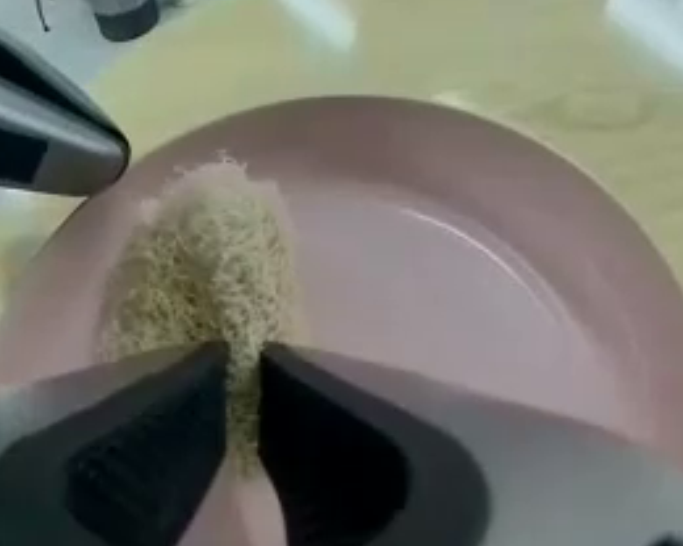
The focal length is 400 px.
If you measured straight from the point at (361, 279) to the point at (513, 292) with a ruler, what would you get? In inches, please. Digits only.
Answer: 2.6
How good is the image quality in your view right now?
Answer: Rather soft and blurry
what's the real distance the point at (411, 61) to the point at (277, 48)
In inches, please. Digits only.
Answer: 3.6
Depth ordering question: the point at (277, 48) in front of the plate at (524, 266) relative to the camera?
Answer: No.
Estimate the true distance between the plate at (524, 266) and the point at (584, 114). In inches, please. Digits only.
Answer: 4.1
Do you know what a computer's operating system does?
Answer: It manages the computer's hardware and lets other programs run on it.
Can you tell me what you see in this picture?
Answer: My gripper's dark-tipped fingers are at a pale, stringy, fibrous object on a round pink plate, which sits on a light wood-coloured surface.
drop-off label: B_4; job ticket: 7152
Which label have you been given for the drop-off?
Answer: B_4
